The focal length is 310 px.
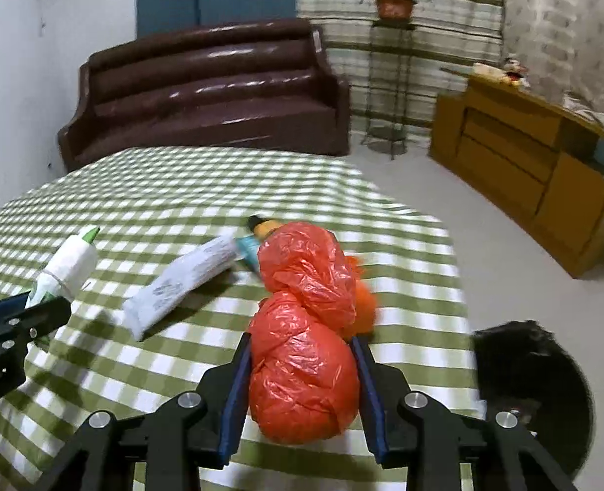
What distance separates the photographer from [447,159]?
1676 millimetres

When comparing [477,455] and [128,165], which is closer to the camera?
[477,455]

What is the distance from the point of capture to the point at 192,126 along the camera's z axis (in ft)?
4.92

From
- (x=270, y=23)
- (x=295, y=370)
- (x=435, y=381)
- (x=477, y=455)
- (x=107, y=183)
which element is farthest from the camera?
(x=270, y=23)

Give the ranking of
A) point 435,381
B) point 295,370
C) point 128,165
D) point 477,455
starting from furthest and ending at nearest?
point 128,165, point 435,381, point 295,370, point 477,455

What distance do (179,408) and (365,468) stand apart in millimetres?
96

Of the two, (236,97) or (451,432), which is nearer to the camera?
(451,432)

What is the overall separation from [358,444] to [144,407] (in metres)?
0.12

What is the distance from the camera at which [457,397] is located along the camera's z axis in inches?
5.24

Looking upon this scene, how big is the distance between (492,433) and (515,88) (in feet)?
5.71

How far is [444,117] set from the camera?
1.60m

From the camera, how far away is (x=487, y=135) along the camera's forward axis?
1301mm

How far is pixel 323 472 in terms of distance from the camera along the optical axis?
11.2 centimetres

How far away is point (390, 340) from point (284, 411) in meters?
0.10

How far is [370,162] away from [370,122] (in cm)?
43.3

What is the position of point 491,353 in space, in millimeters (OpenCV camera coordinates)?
(222, 122, 293)

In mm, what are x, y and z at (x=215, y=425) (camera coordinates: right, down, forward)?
(-22, 45, 66)

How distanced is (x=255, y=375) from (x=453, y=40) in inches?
88.41

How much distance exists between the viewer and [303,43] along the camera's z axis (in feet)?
6.00

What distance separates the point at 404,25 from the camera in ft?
4.56

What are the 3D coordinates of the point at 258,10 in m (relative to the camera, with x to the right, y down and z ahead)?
(-0.310, -1.678, 1.699)

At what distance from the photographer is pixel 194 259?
20.4cm

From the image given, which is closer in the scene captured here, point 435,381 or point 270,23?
point 435,381
